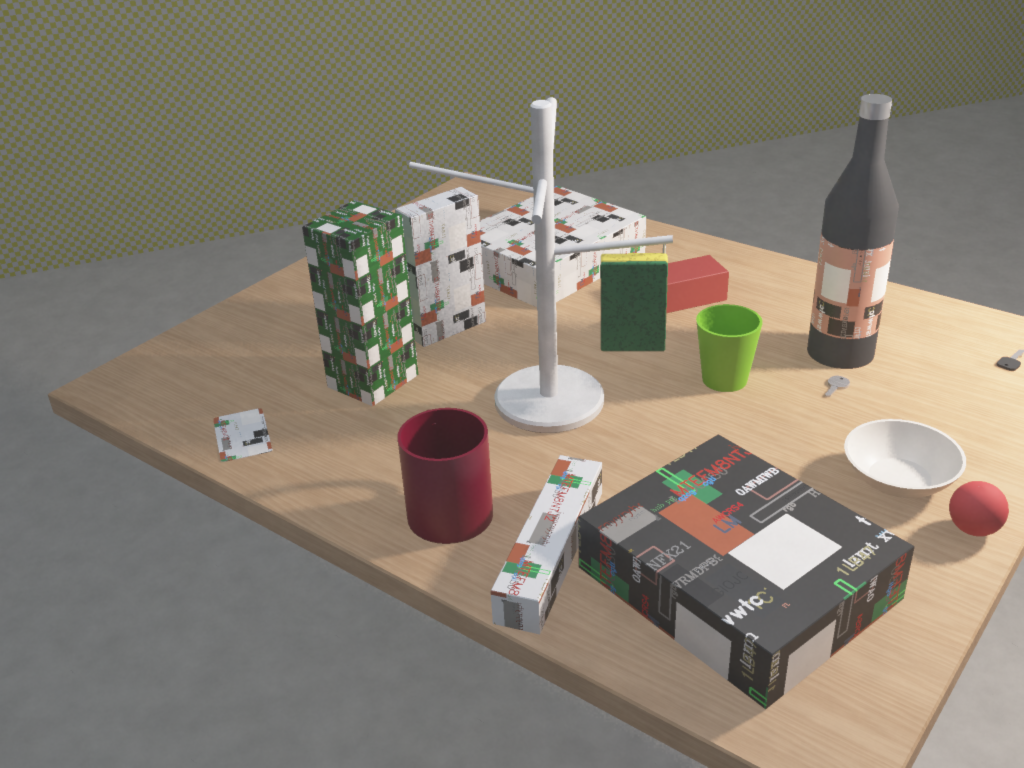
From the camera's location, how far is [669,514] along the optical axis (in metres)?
0.962

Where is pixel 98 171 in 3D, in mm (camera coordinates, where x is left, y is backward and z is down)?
(1236, -3304, -635)

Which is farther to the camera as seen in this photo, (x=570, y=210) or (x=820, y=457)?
(x=570, y=210)

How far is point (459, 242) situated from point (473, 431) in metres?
0.327

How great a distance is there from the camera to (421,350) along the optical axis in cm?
132.7

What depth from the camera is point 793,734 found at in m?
0.837

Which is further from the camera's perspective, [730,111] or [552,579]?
[730,111]

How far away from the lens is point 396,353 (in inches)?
48.64

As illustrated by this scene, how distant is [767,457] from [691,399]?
0.412 feet

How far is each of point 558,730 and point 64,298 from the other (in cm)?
212.9

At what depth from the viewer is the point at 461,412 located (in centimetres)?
104.6

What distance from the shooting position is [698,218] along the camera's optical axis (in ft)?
11.546

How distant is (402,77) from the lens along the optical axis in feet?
11.382

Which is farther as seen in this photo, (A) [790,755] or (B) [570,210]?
(B) [570,210]

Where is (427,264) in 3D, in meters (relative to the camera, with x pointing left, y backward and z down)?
(0.098, -1.281, -0.139)

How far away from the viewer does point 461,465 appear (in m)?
0.989

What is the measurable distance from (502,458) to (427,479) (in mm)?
161
